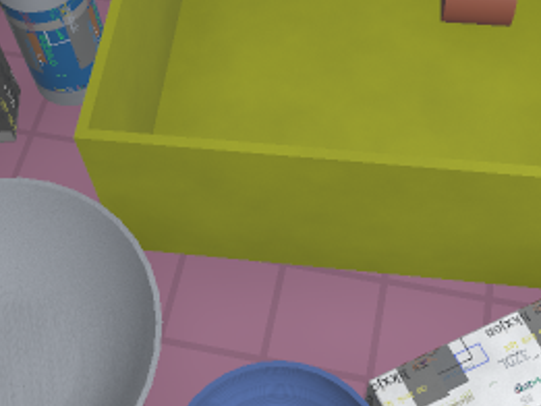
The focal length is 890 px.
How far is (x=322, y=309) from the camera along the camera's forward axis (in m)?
0.50

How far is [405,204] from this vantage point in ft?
1.43

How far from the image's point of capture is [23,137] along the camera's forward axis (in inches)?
22.17

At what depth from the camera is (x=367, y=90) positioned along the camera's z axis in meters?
0.57
